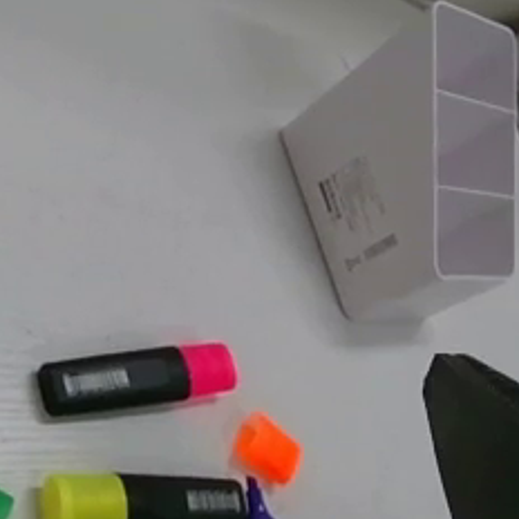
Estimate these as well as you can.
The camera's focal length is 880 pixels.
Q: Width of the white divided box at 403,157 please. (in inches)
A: About 5.5in.
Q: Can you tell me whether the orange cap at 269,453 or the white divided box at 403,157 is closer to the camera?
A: The orange cap.
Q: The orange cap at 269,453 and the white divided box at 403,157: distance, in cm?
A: About 19.0cm.
